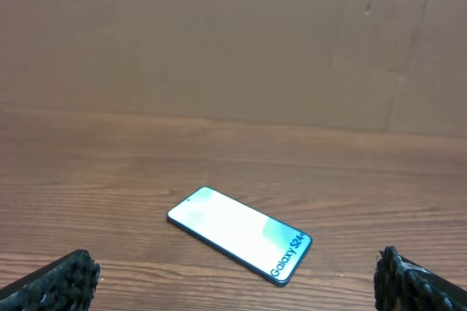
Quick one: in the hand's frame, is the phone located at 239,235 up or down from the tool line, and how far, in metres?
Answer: down by 0.143 m
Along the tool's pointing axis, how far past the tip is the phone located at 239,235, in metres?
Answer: 0.186 m
